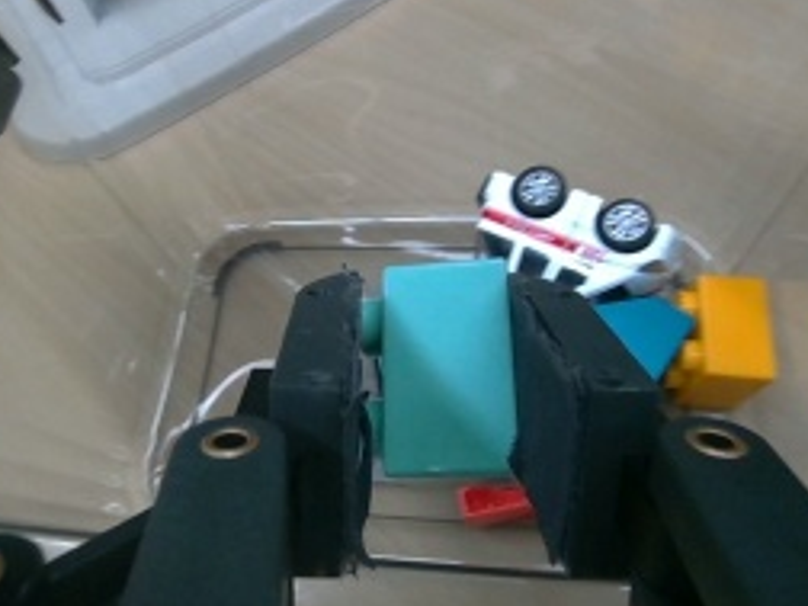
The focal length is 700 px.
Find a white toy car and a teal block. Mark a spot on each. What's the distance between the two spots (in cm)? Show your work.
White toy car: at (572, 238), depth ≈ 21.0 cm
Teal block: at (447, 325), depth ≈ 10.1 cm
Difference in the image plane ≈ 5.3 cm
Depth difference = 21.0 − 10.1 = 10.9 cm
Total distance = √(difference in the image plane² + depth difference²) = √(5.3² + 10.9²) = 12.1 cm
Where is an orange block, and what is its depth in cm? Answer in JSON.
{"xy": [723, 373], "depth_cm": 19.5}
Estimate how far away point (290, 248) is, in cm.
27.6
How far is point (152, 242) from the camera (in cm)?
28.8
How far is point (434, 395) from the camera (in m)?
0.095
